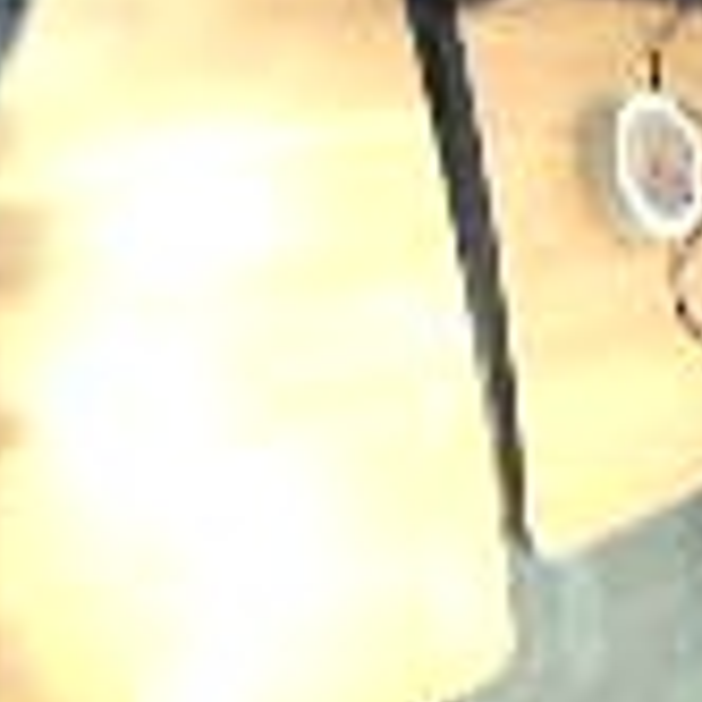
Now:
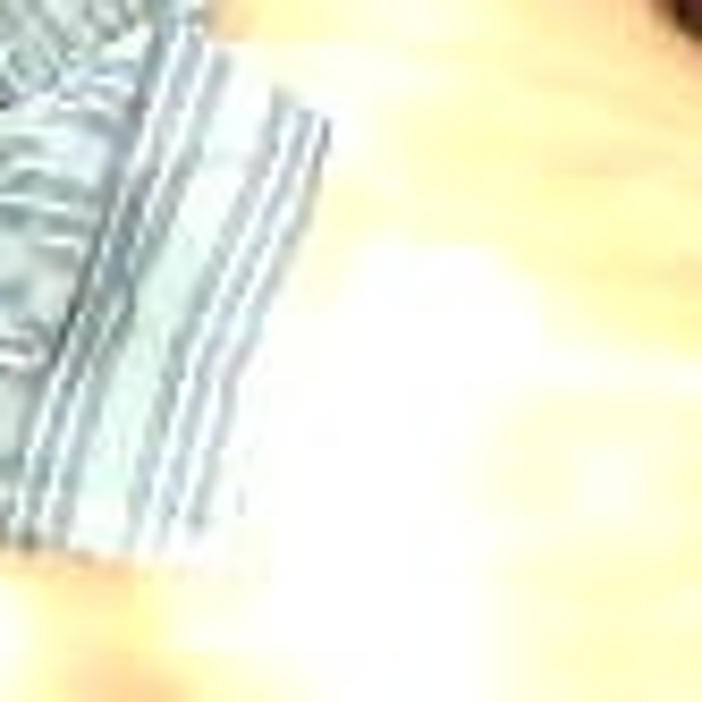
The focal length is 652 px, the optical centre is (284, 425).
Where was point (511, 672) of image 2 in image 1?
[27, 624]
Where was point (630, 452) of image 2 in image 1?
[92, 285]
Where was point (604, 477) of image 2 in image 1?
[59, 332]
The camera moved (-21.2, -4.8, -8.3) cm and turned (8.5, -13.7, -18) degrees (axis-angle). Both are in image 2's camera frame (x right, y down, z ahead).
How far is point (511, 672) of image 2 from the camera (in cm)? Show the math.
Same point in image 1: (27, 624)
Lens distortion: too large to triangulate
Estimated depth ≈ 36.3 cm
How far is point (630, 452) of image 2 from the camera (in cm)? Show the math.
Same point in image 1: (92, 285)
Lens distortion: too large to triangulate
Estimated depth ≈ 37.2 cm
